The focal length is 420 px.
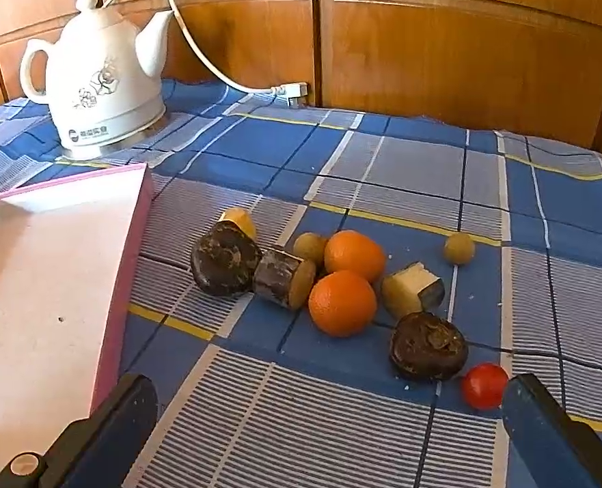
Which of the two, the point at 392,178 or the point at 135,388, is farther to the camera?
the point at 392,178

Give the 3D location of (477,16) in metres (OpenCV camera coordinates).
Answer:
(0.207, -0.276, 0.419)

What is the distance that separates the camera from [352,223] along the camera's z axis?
342mm

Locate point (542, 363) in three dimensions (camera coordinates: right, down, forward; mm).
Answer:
(150, 75, 223)

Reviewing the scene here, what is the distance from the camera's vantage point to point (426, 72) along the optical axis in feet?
1.591

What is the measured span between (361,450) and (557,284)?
0.200 metres

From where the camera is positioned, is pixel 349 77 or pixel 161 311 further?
pixel 349 77

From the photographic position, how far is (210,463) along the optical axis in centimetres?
18.6

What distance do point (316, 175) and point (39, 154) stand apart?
386mm

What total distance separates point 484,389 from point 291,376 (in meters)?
0.107

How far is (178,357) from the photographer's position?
240 mm

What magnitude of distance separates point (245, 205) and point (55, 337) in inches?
7.66

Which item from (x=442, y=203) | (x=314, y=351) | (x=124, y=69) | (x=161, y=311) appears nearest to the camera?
(x=314, y=351)

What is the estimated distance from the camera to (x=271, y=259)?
26.0 cm

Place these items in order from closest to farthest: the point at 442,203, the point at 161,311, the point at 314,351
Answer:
the point at 314,351 < the point at 161,311 < the point at 442,203

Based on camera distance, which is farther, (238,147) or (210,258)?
(238,147)

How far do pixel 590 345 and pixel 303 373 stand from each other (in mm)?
195

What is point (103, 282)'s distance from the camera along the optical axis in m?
0.287

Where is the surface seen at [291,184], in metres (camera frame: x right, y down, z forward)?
(-0.009, -0.055, 0.387)

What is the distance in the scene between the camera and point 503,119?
0.483m

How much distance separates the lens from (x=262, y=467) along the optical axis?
0.611ft

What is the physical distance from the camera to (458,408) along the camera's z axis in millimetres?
207

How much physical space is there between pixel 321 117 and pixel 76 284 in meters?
0.349
